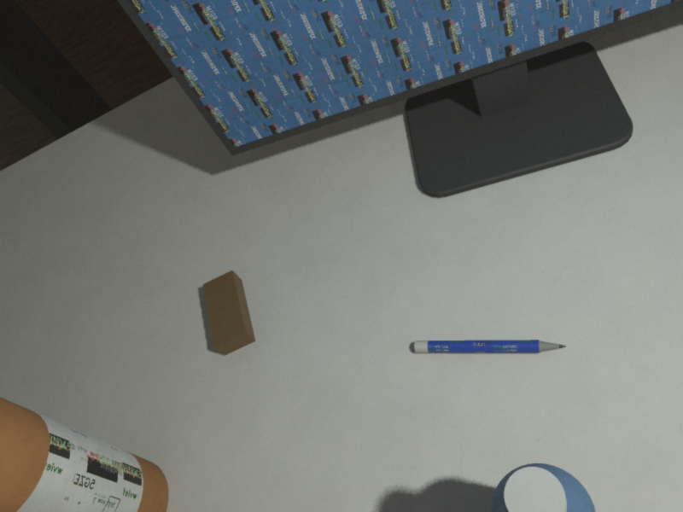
The camera sees the monitor located at (400, 55) at a depth of 576 millimetres.
Taking depth into account, the monitor located at (400, 55) and the marker located at (485, 346) are 289 millimetres apart.
The z-distance from the camera to the block located at (228, 313) is 621 millimetres.
From the lens, the marker located at (485, 346) is about 515 millimetres away.
Out of the spot at (131, 53) and the spot at (561, 308), closest to the camera is the spot at (561, 308).
The range from the camera to the spot at (223, 293) is 638 millimetres.
The block located at (228, 313) lies at a distance from the spot at (561, 308) of about 329 millimetres.
